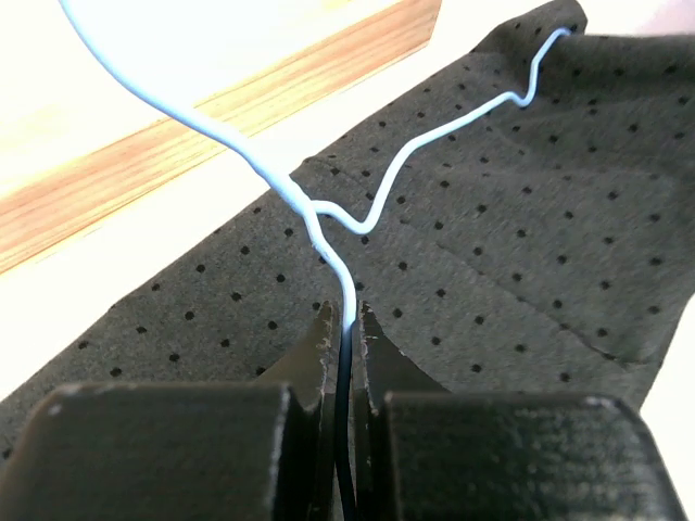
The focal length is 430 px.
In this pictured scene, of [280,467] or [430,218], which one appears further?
[430,218]

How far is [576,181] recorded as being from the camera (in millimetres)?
216

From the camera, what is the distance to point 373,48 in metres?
0.28

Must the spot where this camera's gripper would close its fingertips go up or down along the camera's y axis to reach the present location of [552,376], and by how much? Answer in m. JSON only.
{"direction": "down", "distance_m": 0.032}

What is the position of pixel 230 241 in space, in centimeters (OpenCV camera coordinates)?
(-5.6, -0.8, 20.3)

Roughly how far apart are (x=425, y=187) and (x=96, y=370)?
17.3cm

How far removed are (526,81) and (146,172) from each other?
0.22m

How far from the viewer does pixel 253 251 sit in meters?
0.20

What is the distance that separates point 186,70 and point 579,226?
10.07 inches

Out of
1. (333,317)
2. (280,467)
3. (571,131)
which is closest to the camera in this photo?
(280,467)

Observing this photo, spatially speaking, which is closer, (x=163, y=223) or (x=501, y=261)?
(x=501, y=261)

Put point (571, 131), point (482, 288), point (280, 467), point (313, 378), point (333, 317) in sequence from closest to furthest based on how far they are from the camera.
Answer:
point (280, 467) < point (313, 378) < point (333, 317) < point (482, 288) < point (571, 131)

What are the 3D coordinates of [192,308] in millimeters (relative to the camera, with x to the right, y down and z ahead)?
(-68, 23, 186)

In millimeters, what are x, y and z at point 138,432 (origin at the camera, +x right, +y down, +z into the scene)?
(-16, 13, 31)

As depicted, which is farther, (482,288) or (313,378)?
(482,288)

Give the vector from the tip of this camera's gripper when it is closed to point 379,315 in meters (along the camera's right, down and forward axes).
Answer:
(0.016, 0.008, 0.038)

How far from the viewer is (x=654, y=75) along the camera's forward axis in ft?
0.71

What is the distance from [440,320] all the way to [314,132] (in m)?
0.15

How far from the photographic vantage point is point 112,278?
222 millimetres

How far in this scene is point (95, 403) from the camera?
0.03 m

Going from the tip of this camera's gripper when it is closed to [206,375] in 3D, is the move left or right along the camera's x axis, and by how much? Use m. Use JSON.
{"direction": "left", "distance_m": 0.057}

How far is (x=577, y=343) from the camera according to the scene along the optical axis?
17.8 cm

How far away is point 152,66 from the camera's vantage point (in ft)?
0.90

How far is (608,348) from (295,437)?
0.18 metres

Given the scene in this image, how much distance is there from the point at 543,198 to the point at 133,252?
0.22m

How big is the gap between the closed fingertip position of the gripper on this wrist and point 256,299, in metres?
0.06

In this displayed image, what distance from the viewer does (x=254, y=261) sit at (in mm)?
199
